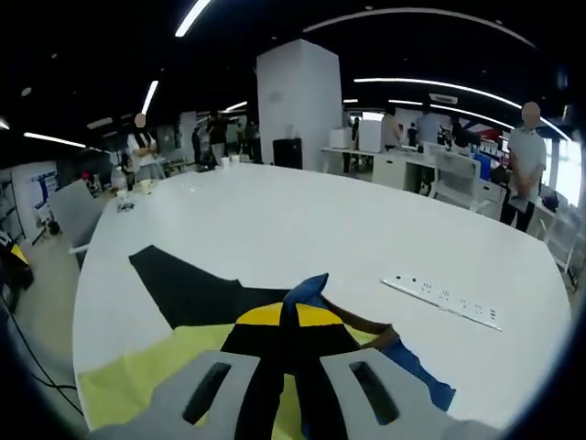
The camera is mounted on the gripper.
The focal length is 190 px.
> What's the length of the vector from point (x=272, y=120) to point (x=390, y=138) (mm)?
They're about 1931 mm apart.
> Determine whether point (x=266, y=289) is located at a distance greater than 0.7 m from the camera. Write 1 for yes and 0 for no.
0
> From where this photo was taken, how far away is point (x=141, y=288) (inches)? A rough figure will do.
12 in from the camera.
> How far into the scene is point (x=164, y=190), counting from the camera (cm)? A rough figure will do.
I'd say 100 cm.
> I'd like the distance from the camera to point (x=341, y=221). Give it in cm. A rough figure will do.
Around 52 cm.
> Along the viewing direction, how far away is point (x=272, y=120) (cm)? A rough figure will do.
It's 281 cm away.
